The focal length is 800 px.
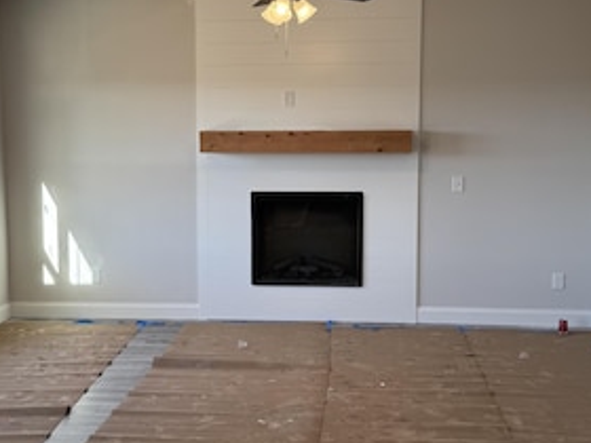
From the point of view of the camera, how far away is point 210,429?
390 cm

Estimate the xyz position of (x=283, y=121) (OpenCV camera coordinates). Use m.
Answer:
(-0.09, -0.74, 5.91)

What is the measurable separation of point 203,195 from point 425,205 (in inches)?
65.6

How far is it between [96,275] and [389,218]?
2.30 metres

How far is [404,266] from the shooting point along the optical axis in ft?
19.7

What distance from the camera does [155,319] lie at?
20.0 ft

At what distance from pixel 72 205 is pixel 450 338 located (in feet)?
9.82

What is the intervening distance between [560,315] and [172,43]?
3523 millimetres

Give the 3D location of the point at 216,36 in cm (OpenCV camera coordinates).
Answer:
(-59, -137, 588)

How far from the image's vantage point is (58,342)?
5.43m

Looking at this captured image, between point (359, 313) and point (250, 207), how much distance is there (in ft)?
3.79

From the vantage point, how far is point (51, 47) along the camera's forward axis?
19.6 ft

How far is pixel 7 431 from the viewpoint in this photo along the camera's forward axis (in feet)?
12.6

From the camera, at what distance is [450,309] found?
6.01 meters

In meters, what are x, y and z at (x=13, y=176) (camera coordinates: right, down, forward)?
(-2.17, -0.35, 6.10)

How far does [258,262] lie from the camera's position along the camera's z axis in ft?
20.0

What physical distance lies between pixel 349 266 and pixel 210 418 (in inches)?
90.7

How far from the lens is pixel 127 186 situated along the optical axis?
606cm
